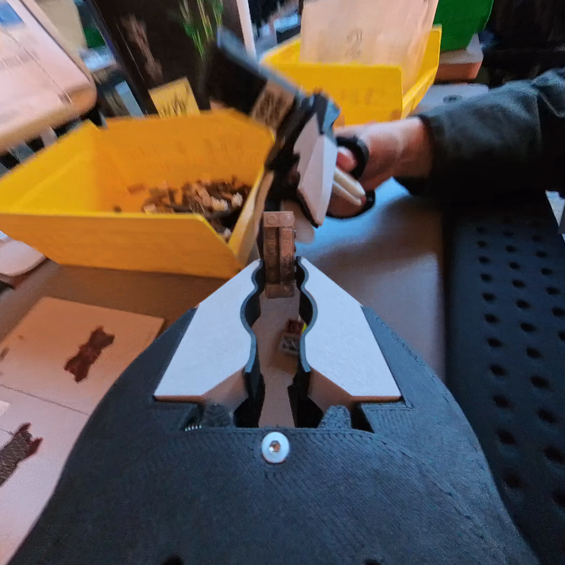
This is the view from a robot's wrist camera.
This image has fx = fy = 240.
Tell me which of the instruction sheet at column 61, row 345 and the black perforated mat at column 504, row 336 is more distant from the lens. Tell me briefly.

The instruction sheet is further.

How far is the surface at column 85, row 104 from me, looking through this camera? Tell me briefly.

The surface at column 85, row 104 sits about 345 millimetres away.

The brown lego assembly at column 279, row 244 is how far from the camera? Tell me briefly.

It's about 133 millimetres away.

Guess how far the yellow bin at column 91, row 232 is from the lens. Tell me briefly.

Roughly 236 millimetres.

